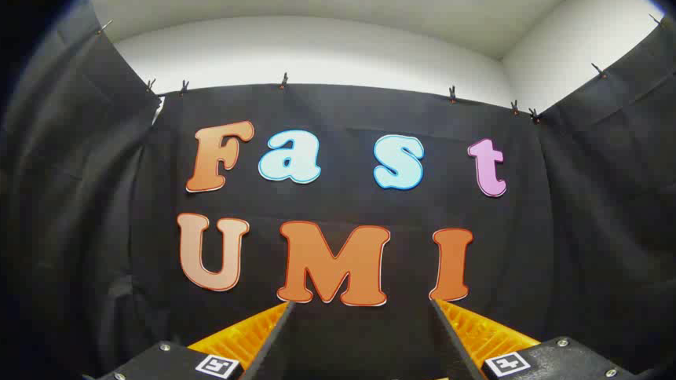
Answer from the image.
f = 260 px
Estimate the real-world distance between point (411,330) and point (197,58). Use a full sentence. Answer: Measured in 3D, the distance from point (411,330) to point (197,58) is 225.0 centimeters.
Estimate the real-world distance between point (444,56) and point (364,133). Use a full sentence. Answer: Measured in 3D, the distance from point (444,56) to point (364,133) is 151.5 centimeters.
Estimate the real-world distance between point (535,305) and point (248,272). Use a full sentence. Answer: Measured in 3D, the distance from point (535,305) to point (248,272) is 111.0 centimeters.
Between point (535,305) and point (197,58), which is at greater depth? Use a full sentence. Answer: Of point (535,305) and point (197,58), the camera is farther from point (197,58).
